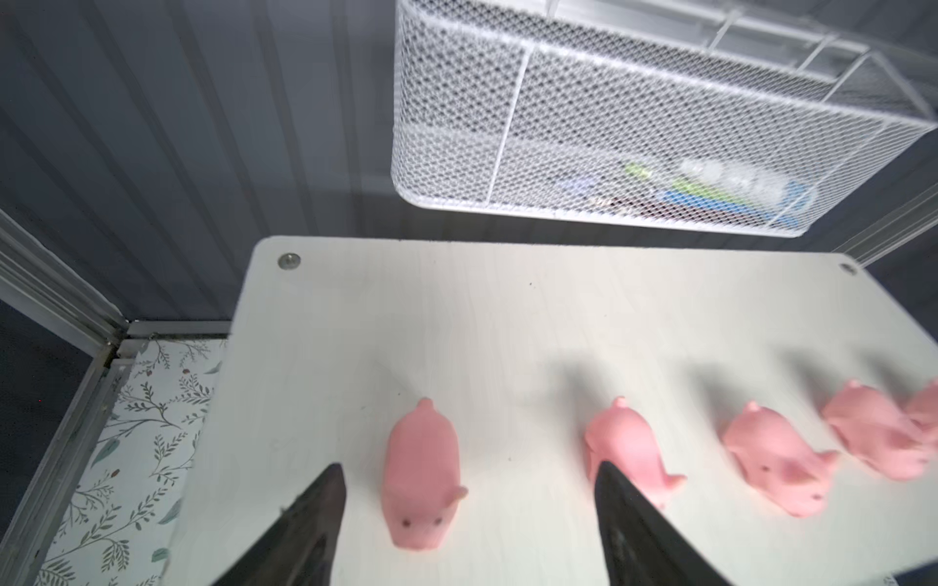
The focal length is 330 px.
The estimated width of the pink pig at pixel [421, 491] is 0.029 meters.
